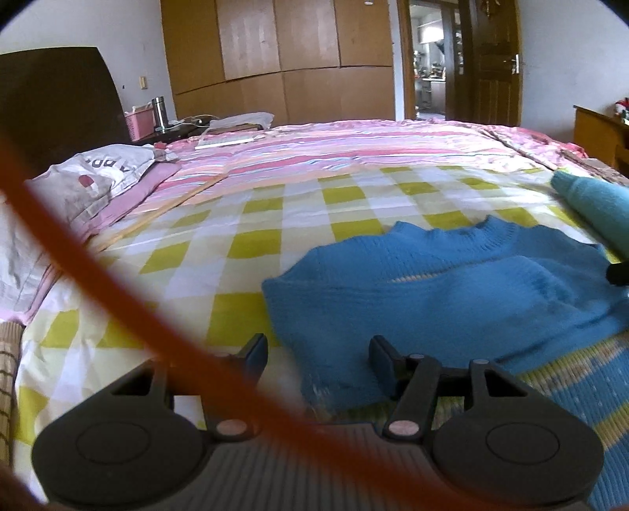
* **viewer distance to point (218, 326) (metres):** 0.21
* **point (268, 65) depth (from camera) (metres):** 1.68
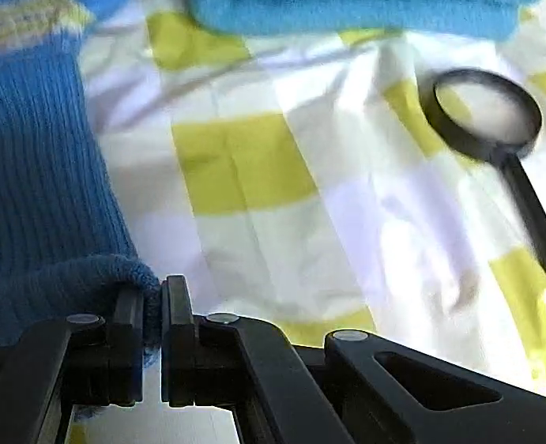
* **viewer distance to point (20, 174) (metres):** 0.20
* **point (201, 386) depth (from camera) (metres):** 0.09
